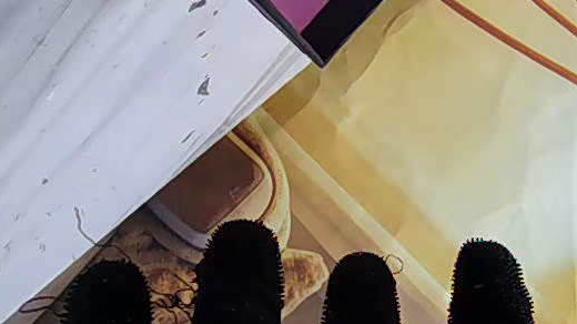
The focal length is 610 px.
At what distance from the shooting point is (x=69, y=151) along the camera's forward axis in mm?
313

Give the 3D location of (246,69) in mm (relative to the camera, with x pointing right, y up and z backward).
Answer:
(-27, 63, -428)

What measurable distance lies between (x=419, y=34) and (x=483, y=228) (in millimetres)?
216

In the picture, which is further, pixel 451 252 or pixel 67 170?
pixel 451 252

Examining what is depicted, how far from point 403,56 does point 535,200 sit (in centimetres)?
20.0

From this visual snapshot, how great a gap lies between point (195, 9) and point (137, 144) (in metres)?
0.10

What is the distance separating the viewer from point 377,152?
0.59m

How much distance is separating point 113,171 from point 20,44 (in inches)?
6.30

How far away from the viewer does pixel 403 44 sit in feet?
2.10

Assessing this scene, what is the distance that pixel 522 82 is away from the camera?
0.63m

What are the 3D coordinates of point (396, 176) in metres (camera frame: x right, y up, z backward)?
(0.107, -0.015, -0.586)

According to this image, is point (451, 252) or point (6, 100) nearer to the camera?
point (6, 100)

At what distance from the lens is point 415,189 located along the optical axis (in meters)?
0.58

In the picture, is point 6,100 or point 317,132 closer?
point 6,100

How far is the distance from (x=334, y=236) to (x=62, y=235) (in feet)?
0.82

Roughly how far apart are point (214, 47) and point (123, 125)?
6.7 centimetres

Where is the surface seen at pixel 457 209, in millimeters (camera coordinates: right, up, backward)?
(166, -46, -579)

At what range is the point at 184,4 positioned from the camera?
29.3 cm

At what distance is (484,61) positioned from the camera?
0.64m

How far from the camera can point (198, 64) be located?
1.169 ft

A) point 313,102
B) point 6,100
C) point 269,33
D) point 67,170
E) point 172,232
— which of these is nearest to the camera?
point 6,100

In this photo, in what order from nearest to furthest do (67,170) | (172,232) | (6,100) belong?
(6,100), (67,170), (172,232)

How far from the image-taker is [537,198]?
0.59m
